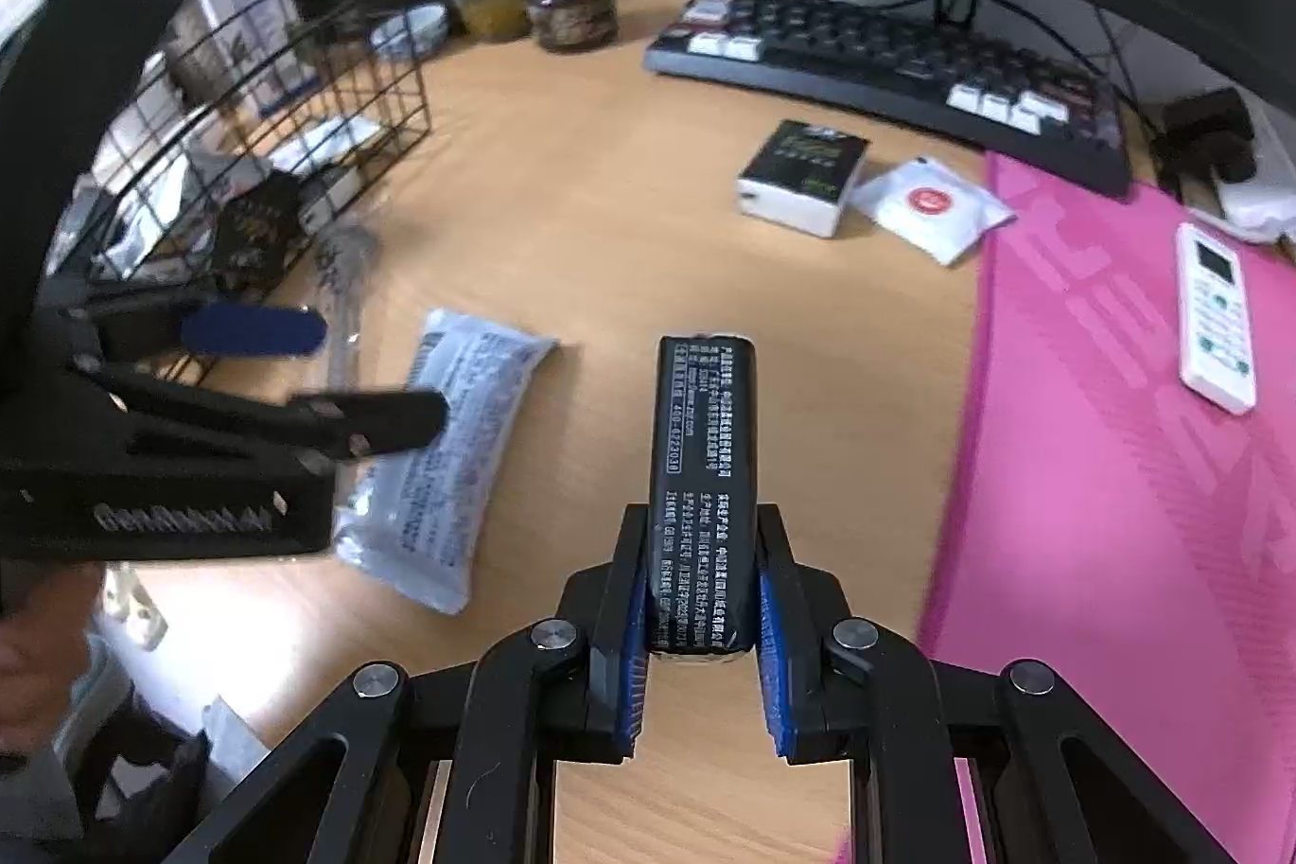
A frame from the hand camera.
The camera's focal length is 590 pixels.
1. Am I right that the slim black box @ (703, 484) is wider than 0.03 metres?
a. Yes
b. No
b
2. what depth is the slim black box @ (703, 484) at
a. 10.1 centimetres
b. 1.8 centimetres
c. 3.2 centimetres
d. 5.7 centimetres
a
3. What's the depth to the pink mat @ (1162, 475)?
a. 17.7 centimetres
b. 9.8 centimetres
a
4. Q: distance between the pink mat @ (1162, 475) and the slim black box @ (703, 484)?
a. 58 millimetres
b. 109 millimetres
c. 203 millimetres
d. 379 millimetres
c
